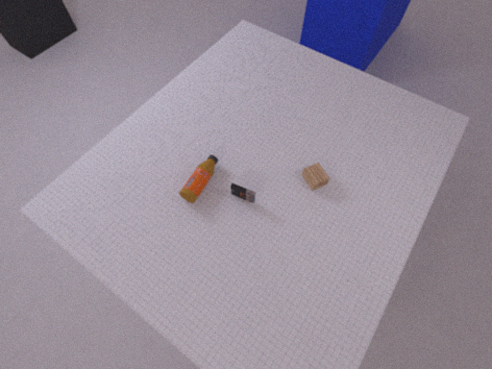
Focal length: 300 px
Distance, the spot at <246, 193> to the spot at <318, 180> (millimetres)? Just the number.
203
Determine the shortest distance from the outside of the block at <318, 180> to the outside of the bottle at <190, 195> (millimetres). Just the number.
244
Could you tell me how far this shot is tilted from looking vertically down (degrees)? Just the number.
29
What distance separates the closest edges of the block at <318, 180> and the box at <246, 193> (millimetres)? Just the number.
159
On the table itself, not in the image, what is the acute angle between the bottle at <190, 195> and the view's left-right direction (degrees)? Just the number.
63
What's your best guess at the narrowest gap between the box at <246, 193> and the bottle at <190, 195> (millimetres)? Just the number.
70
